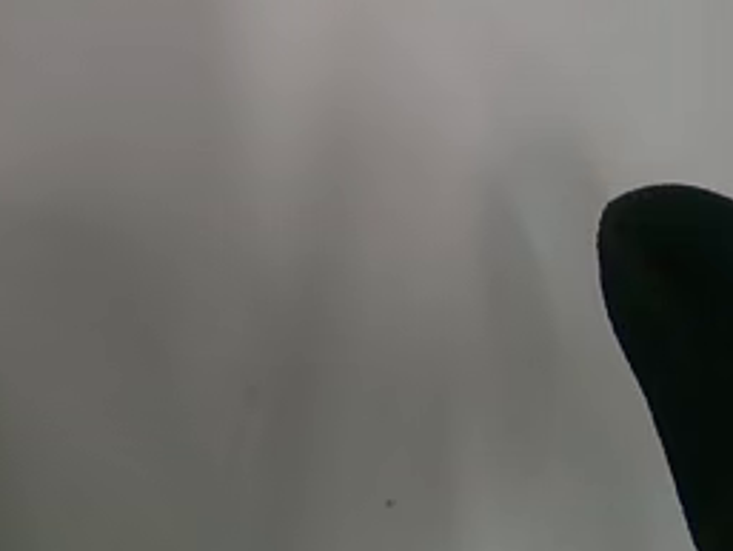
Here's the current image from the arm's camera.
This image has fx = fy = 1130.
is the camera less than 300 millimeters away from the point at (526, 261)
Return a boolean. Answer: true
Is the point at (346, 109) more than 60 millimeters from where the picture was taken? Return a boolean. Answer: true
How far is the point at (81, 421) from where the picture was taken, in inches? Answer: about 4.2 inches
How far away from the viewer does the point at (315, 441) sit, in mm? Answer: about 112 millimeters
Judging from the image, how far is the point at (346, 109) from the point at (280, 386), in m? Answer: about 0.032 meters
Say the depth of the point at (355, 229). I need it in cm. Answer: about 12.1 centimeters
